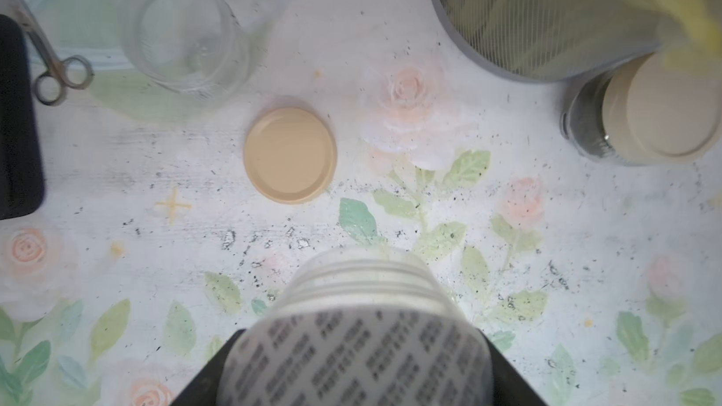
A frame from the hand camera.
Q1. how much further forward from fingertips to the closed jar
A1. Roughly 15.2 cm.

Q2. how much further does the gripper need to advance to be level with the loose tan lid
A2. Roughly 18.1 cm.

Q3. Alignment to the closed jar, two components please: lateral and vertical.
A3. Right by 22.0 cm, up by 3.2 cm.

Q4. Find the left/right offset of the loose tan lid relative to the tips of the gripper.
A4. Left by 6.3 cm.

